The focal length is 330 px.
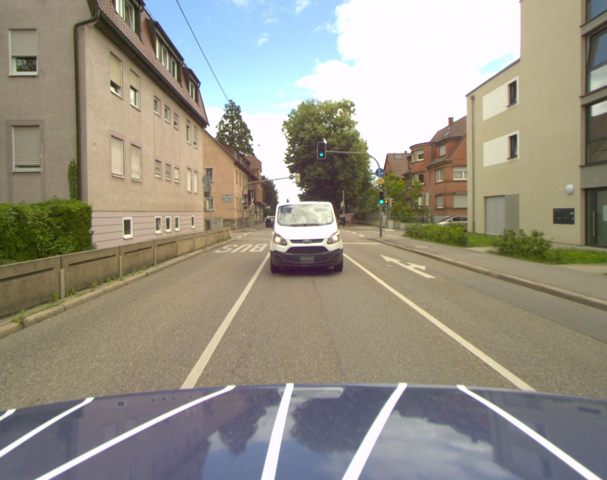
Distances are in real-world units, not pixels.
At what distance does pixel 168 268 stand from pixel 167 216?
6065mm

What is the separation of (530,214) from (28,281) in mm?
19940

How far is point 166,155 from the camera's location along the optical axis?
15.6m

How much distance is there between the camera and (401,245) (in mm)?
17346

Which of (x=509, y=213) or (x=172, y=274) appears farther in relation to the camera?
(x=509, y=213)

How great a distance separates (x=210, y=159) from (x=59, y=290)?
97.8ft

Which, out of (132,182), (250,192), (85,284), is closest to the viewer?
(85,284)

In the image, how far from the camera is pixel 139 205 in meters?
12.9

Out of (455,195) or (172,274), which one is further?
(455,195)

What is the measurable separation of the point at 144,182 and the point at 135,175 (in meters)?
0.64

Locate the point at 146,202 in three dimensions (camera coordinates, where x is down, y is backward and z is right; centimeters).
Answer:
(-156, -1347, -654)

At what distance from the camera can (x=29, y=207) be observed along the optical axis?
372 inches

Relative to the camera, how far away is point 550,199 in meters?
15.9

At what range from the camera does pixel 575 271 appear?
9228 millimetres

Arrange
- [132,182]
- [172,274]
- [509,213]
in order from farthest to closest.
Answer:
[509,213] > [132,182] > [172,274]

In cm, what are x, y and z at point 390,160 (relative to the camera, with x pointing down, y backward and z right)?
(-1549, -6419, 1668)

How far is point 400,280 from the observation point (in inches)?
347

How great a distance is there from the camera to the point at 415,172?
4079cm

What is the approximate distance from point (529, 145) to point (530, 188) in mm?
2161

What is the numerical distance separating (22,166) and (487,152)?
22801mm

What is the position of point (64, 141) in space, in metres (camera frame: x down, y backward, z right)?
(-2.90, -9.33, -7.03)

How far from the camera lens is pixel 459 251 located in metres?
13.8

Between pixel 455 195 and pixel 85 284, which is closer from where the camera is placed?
pixel 85 284
